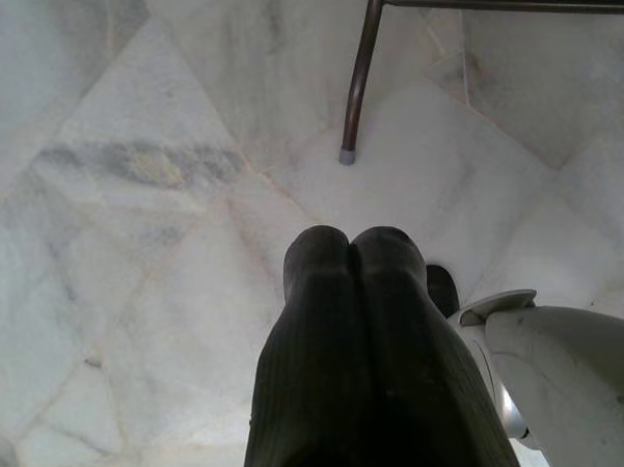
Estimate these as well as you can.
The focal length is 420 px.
the surface at (440, 117)/the surface at (440, 321) closer to camera = surface at (440, 321)
farther from lens, the surface at (398, 148) or the surface at (534, 392) = surface at (398, 148)
camera range to the surface at (87, 307) (cm) = 73.2
